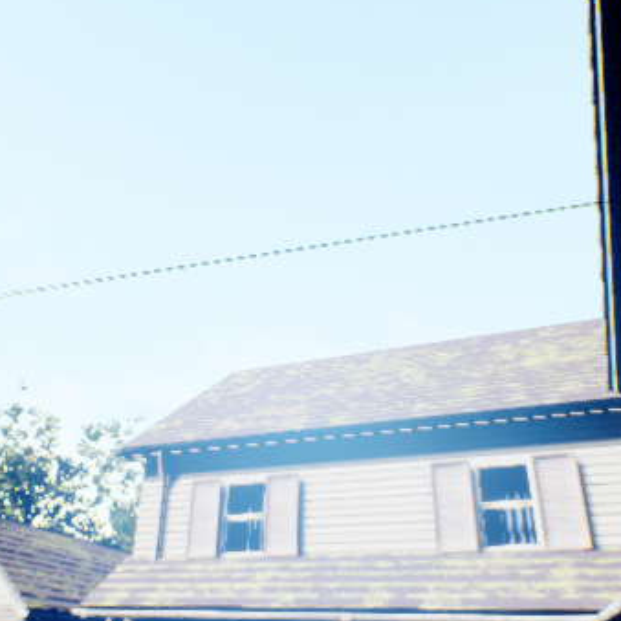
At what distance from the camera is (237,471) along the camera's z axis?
475 inches

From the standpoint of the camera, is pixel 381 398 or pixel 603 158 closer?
pixel 603 158

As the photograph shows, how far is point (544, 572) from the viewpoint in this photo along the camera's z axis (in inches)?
351

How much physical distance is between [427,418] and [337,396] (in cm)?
329

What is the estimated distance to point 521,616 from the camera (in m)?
7.95

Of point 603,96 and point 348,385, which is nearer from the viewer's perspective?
point 603,96

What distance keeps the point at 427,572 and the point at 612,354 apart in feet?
15.9

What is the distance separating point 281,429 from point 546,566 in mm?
5484

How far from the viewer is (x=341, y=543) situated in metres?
10.6

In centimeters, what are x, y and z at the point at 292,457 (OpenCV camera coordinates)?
(-41, 313, 1186)

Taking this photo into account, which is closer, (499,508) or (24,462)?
(499,508)

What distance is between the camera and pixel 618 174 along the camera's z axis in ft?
31.3

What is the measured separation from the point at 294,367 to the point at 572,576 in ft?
36.2

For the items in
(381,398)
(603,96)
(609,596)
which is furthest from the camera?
(381,398)

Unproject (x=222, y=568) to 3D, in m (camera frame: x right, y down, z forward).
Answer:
(-1.72, 5.06, 10.68)

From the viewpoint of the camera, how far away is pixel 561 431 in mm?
10521

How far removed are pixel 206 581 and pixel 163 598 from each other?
82cm

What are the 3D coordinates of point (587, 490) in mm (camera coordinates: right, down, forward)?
(4622, 3107, 9888)

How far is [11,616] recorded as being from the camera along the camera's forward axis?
11.9 m

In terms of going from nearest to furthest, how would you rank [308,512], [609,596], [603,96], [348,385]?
1. [609,596]
2. [603,96]
3. [308,512]
4. [348,385]

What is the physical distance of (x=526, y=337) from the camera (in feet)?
53.2

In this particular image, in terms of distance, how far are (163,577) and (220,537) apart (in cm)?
136

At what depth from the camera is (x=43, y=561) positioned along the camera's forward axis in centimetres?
1372
